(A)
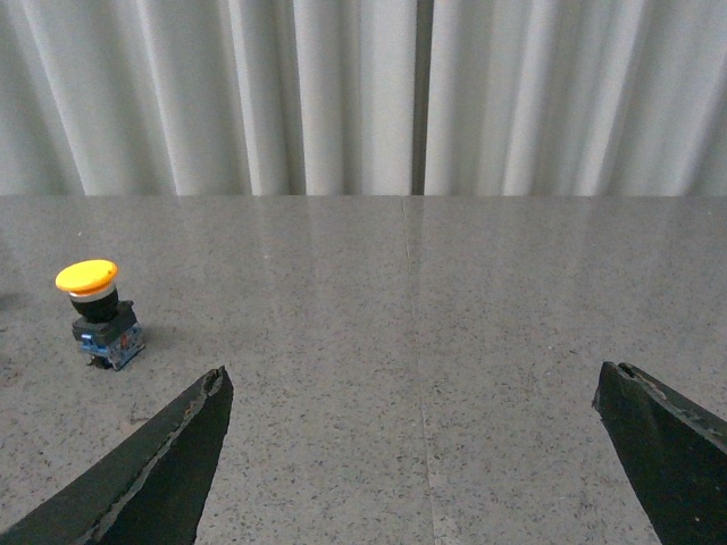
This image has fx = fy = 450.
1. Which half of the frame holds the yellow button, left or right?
left
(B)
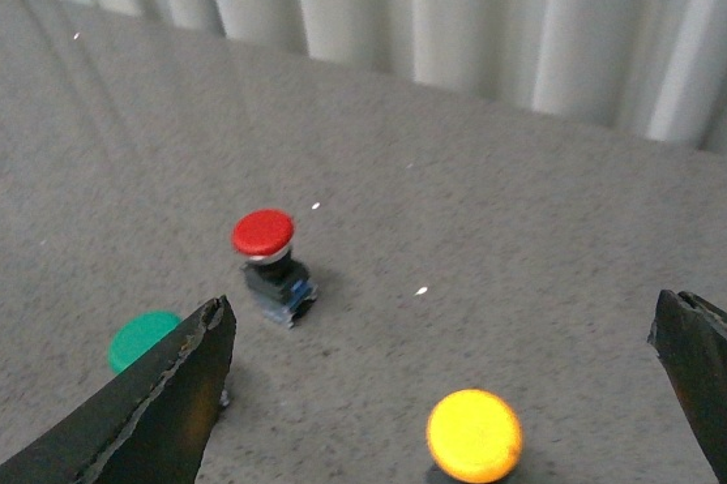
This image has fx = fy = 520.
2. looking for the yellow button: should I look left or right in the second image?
right
